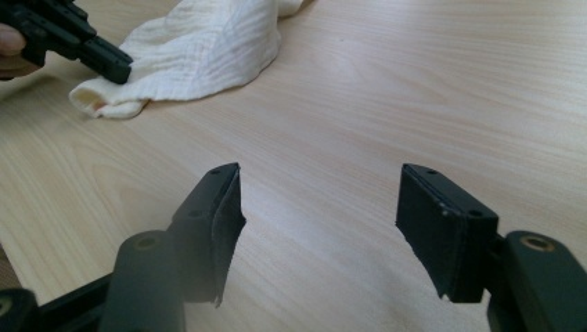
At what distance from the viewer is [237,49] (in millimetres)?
254

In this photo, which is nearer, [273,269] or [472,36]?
[273,269]

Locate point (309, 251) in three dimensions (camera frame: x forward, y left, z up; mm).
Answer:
(148, -8, -42)

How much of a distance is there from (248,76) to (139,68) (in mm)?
118

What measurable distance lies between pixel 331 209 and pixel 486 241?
0.094 metres

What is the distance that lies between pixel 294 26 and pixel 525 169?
0.753ft

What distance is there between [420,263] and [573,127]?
0.119m

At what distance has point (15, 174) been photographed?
233mm

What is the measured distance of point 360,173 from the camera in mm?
171

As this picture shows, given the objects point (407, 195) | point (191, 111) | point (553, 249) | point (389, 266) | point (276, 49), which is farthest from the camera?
point (276, 49)

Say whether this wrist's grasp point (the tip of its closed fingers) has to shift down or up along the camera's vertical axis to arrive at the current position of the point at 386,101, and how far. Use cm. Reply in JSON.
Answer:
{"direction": "up", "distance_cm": 5.2}

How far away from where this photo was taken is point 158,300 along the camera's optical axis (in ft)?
0.170

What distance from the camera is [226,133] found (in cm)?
21.4

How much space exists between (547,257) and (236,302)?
0.393ft

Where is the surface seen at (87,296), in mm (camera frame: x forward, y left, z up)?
(62, 42, -27)

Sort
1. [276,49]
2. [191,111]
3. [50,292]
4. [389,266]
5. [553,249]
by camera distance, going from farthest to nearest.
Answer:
1. [276,49]
2. [191,111]
3. [50,292]
4. [389,266]
5. [553,249]

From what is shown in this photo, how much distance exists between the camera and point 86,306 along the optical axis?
62mm

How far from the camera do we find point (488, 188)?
15.0 centimetres

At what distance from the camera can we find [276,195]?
6.79 inches

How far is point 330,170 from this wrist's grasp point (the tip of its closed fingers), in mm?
66

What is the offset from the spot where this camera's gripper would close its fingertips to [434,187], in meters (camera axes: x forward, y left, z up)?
(-0.028, -0.031, 0.002)

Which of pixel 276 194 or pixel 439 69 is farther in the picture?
pixel 439 69

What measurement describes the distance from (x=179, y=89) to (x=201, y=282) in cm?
22.6

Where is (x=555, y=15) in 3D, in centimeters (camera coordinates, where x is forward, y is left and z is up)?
(22.4, -19.8, 11.3)

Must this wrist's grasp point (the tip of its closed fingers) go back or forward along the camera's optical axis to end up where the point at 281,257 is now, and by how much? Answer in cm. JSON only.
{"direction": "forward", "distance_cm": 3.6}

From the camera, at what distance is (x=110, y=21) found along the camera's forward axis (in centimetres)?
40.5
